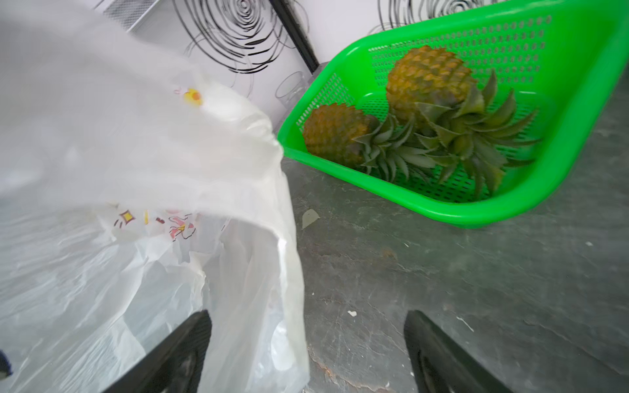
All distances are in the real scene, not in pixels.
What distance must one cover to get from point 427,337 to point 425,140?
0.218m

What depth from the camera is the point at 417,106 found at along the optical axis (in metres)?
0.250

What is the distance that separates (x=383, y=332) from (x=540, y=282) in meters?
0.151

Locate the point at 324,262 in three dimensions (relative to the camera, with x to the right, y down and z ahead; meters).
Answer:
(0.025, 0.095, 0.333)

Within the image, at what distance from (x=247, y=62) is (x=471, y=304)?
0.715m

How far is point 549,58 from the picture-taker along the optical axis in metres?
0.254

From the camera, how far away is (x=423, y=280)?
0.249 m

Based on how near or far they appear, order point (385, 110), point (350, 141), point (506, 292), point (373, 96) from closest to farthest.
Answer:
point (506, 292), point (350, 141), point (385, 110), point (373, 96)

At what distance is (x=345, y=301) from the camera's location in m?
0.286

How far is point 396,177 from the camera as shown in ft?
1.054

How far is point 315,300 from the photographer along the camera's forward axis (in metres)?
0.311

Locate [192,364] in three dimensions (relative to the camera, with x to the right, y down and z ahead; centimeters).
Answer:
(-4.3, 5.8, 8.1)

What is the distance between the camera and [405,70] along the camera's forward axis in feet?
0.997

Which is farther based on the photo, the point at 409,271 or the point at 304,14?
the point at 304,14

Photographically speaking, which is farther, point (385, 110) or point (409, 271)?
point (385, 110)

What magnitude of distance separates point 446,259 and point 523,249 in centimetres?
6.7

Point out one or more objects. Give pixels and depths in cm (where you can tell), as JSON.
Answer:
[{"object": "perforated plastic basket", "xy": [595, 85]}, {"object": "stone-look worktop", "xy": [443, 272], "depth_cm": 24.3}, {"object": "larger pineapple", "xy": [425, 77], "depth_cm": 27.2}]

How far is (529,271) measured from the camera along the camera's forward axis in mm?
206
